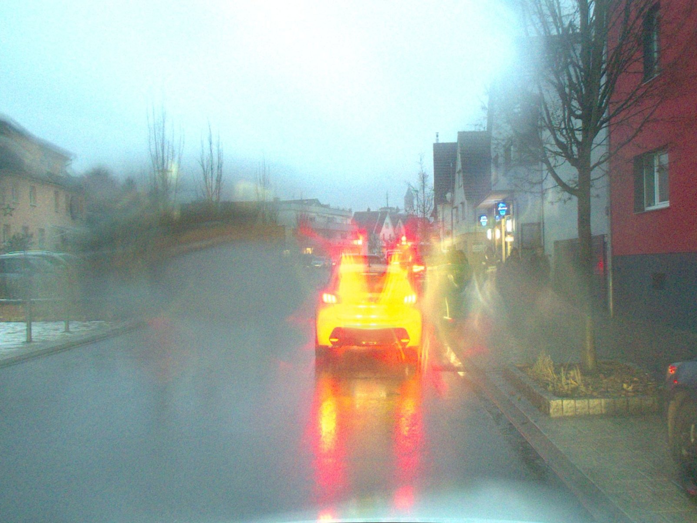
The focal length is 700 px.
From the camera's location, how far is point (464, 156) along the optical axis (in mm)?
50377

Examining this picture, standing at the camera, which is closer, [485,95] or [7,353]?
[485,95]

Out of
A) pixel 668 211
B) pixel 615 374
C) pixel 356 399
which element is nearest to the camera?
pixel 615 374

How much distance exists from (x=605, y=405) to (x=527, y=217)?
2151 centimetres

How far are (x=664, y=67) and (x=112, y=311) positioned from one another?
12.5 metres

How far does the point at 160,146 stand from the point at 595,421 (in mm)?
19275

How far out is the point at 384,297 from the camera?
10537mm

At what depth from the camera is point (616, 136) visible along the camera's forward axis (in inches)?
639

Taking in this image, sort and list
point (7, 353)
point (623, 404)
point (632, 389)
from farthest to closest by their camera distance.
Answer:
point (7, 353), point (632, 389), point (623, 404)

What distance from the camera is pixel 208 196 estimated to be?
1168 inches

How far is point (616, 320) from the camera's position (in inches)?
610

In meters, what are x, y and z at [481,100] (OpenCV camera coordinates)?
(1.63, -1.87, 8.51)

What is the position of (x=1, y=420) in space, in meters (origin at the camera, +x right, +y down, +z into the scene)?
(-3.25, 1.42, 6.78)

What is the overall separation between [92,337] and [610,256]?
443 inches

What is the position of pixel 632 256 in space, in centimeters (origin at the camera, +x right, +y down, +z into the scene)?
(639, -11, 1552)

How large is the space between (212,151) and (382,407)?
21205mm

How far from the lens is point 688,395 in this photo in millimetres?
4340

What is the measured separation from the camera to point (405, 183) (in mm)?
35529

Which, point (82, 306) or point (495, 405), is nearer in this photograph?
point (495, 405)

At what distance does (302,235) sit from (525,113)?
227ft

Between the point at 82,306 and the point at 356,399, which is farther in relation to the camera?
the point at 82,306

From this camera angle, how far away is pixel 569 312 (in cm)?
1702

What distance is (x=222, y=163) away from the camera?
29.5 metres
